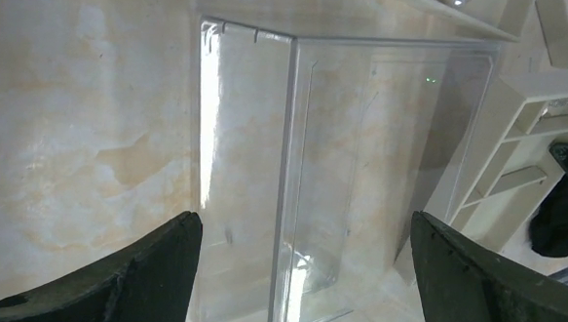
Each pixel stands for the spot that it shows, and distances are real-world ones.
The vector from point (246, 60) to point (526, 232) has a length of 51cm.
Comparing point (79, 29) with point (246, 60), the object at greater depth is point (246, 60).
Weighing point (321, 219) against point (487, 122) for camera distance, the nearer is point (487, 122).
